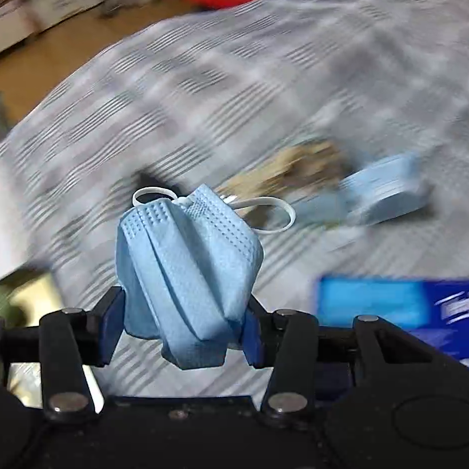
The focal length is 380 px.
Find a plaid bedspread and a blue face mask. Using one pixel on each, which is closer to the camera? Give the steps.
Plaid bedspread: at (461, 78), depth ≈ 43.4 cm
Blue face mask: at (189, 259), depth ≈ 12.5 cm
Compare the depths: 12.5 < 43.4
Closer to the camera: blue face mask
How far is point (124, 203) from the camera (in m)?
0.453
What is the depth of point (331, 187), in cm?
34.5
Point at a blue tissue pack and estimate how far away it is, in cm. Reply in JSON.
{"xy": [459, 315], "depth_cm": 19.5}
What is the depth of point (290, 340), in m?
0.079
